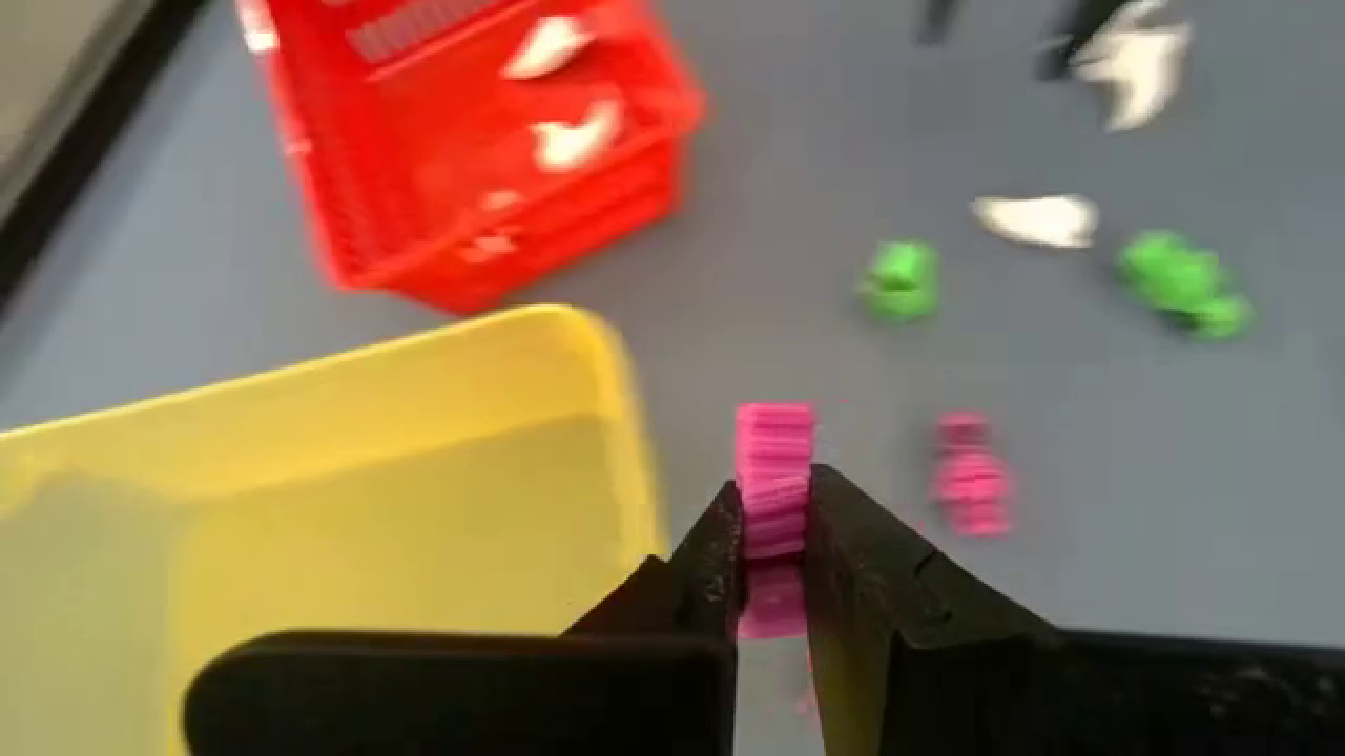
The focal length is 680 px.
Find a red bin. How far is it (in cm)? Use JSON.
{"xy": [473, 127], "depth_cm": 26.4}
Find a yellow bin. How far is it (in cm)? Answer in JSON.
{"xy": [316, 523], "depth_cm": 22.4}
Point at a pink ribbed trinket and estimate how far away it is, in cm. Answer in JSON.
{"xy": [776, 456], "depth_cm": 9.9}
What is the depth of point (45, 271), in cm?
27.6
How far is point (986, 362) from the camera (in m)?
0.21
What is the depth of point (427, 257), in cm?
18.8
